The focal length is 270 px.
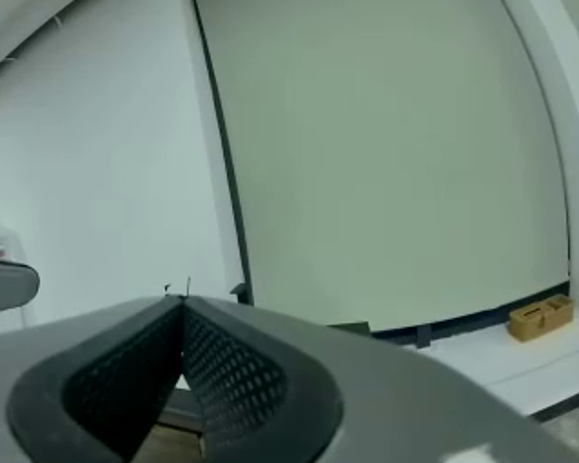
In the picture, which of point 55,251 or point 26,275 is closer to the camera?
point 26,275

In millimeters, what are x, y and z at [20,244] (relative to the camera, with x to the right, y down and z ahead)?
(-1678, 190, 1218)

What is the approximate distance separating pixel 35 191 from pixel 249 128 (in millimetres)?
1372

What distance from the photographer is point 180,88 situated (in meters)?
0.992

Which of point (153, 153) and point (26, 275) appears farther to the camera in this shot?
point (153, 153)

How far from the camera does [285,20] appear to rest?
104.0 centimetres

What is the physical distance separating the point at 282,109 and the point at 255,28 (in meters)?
0.439

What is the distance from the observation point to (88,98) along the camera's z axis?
40.89 inches

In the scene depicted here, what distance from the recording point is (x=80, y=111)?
41.48 inches

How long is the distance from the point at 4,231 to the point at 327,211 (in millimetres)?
1973

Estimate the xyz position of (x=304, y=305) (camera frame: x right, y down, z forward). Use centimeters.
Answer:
(6.7, 31.4, 121.5)

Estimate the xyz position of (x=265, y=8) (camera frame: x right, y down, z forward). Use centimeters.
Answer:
(-3.7, -103.8, 103.6)

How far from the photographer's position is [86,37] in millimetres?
987

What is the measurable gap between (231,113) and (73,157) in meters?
0.903

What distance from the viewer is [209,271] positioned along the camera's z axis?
1085mm

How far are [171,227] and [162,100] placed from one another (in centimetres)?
57.7

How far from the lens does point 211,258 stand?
42.35 inches

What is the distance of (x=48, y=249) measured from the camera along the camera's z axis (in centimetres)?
118.7

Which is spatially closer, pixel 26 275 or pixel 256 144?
pixel 26 275

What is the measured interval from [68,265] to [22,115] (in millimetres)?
1126

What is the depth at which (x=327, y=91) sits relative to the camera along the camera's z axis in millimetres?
1077
